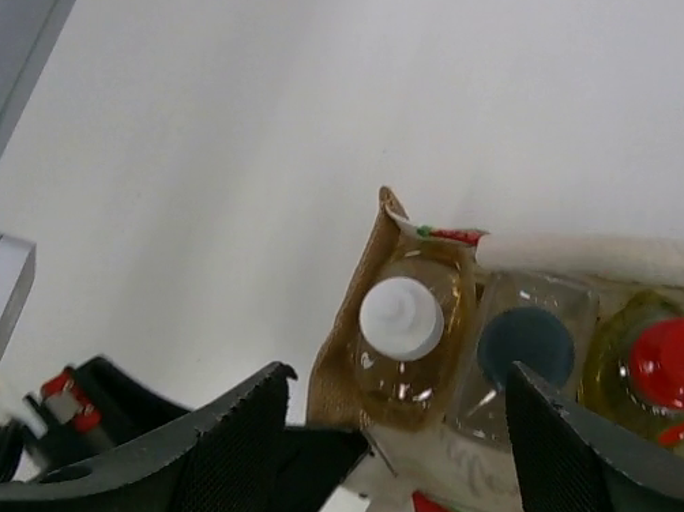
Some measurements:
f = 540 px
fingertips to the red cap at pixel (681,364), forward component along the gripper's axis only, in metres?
about 0.007 m
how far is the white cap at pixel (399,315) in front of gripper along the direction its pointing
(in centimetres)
about 4.3 cm
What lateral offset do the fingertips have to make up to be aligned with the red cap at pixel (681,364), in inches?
3.4 in right
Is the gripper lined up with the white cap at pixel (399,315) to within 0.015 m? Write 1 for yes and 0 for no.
0
